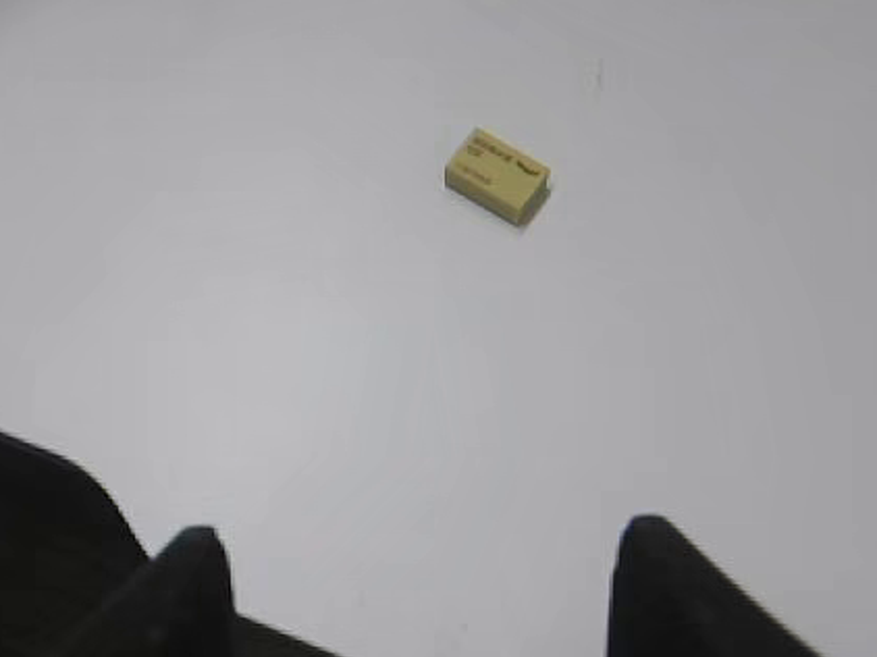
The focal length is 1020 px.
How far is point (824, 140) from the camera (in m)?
0.382
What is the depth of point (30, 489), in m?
1.034
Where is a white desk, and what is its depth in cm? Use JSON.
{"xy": [767, 342], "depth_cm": 35.0}
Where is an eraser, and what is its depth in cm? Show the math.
Pixel: (499, 171)
Opposite edges: (453, 152), (545, 205)
Size in pixels = √((545 - 453)² + (205 - 152)²) = 106 px
Real size ≈ 3.8 cm
Depth = focal length × real size / size in pixels = 1020 × 3.8 / 106 = 36.6 cm
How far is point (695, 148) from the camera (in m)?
0.379
